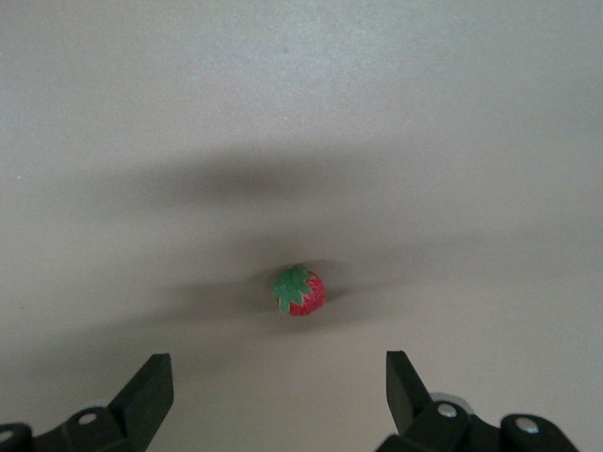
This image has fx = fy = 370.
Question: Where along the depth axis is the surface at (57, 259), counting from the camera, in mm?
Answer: 232 millimeters.

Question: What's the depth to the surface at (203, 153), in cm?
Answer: 21.5 centimeters.

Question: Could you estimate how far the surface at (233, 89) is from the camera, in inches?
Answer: 8.1 inches.

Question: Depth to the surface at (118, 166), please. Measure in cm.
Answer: 21.6 centimeters.

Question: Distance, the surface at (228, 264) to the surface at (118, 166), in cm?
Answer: 8.9 centimeters.

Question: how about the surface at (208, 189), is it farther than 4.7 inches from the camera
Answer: Yes.

